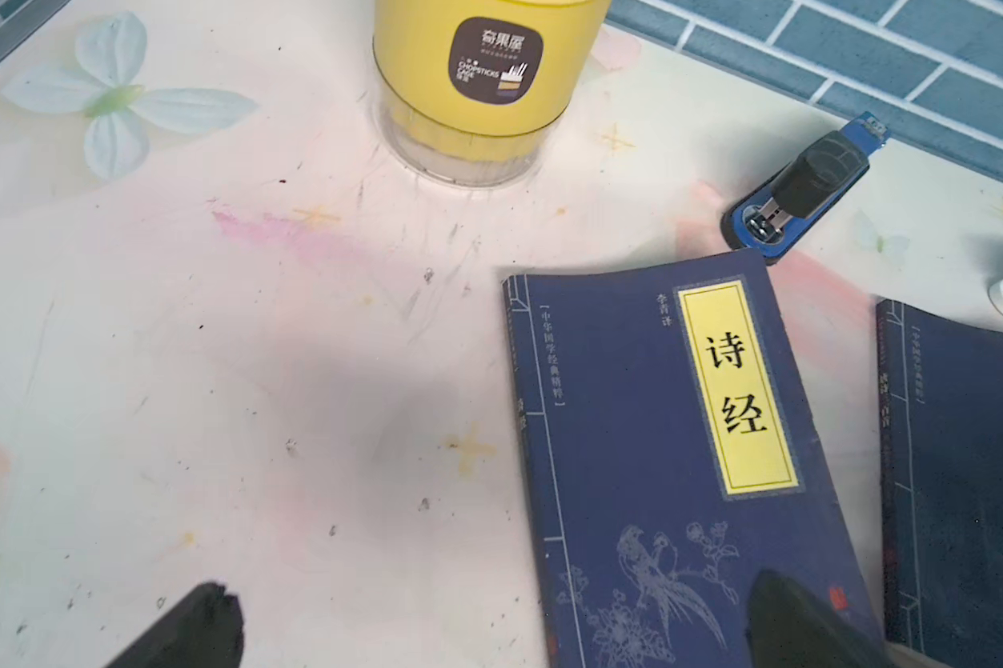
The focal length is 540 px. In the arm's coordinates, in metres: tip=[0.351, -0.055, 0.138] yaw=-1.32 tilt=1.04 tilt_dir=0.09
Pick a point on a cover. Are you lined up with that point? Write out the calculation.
Cover: at (678, 476)
Going straight down, the gripper lands at: (406, 610)
Error right in the image ~ 0.113 m
Error up in the image ~ 0.047 m
Image right, in the arm's axes = (cos(yaw), sin(yaw)) = (cos(-1.32), sin(-1.32)) = (0.248, -0.969)
Image up, in the arm's axes = (-sin(yaw), cos(yaw)) = (0.969, 0.248)
Move = error right * image right + error up * image up = 0.113 * (0.248, -0.969) + 0.047 * (0.969, 0.248) = (0.074, -0.098) m
New position = tip + move = (0.351, -0.055) + (0.074, -0.098) = (0.425, -0.153) m
Length of the move = sqrt(0.074**2 + (-0.098)**2) = 0.123 m
Lined up (within 0.02 m)? 0.123 >= 0.02, so no
